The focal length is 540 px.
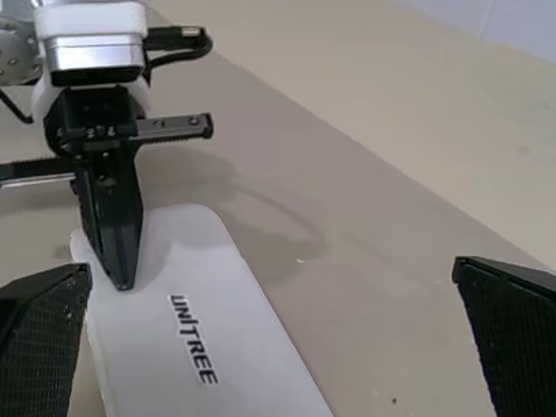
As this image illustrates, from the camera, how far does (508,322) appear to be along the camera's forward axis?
0.282 feet

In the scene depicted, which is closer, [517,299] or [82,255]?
[517,299]

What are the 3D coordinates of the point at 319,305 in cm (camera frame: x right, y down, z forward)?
(2.3, 5.6, 30.8)

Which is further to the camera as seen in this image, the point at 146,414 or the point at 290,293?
the point at 290,293

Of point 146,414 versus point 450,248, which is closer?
point 146,414

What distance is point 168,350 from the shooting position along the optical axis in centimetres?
24.7

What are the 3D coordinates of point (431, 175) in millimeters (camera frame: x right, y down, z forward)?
(126, -28, 457)

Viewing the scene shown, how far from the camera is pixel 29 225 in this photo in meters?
0.34

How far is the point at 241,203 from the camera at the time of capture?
0.38 m

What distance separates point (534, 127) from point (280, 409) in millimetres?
451

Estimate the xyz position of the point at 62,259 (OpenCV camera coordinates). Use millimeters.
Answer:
(-132, 31, 317)

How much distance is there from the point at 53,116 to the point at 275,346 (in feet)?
0.52

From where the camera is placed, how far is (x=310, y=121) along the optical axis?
50.5 cm

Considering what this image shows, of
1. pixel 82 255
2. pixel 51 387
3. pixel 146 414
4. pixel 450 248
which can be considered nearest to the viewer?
pixel 51 387

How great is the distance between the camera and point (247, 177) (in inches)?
16.12

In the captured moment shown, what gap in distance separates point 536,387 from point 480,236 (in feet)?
1.08

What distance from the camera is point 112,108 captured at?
0.856 feet

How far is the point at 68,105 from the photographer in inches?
9.88

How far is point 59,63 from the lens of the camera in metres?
0.23

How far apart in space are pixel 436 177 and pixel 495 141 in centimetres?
11.1

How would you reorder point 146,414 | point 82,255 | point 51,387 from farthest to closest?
point 82,255
point 146,414
point 51,387

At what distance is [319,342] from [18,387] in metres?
0.23

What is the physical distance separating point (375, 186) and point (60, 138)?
249mm
